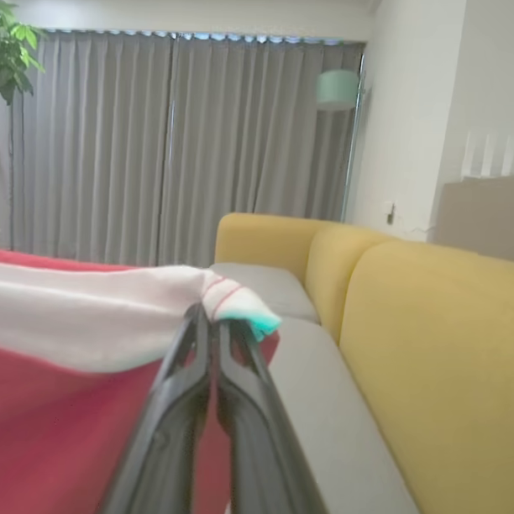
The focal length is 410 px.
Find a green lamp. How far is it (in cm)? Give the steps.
Pixel: (338, 88)
Opposite edges: (337, 69), (337, 111)
Size in pixels = 111 - 69 = 42 px
True size ≈ 27.6 cm
Distance = focal length * true size / size in pixels = 410 * 27.6 / 42 = 269.4 cm
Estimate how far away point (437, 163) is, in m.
1.56
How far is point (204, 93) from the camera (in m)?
3.51
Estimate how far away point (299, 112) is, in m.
3.44
